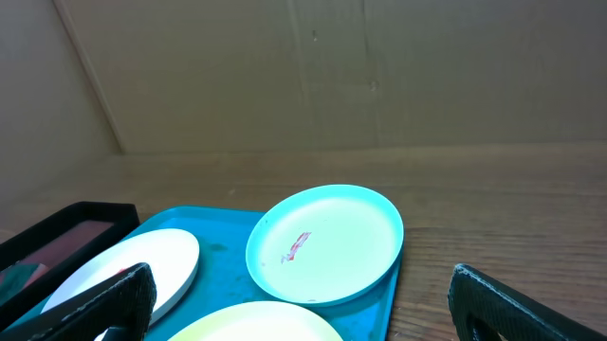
In camera coordinates, the spot at pixel [230, 81] has a depth of 0.729 m.
In this photo, of the spot at pixel [574, 103] and the spot at pixel [478, 290], the more distant one is the spot at pixel [574, 103].
As far as I can tell, the spot at pixel [170, 139] is 0.899 m from the camera.
From where the picture was taken, the spot at pixel [387, 263] is about 0.325 m away.
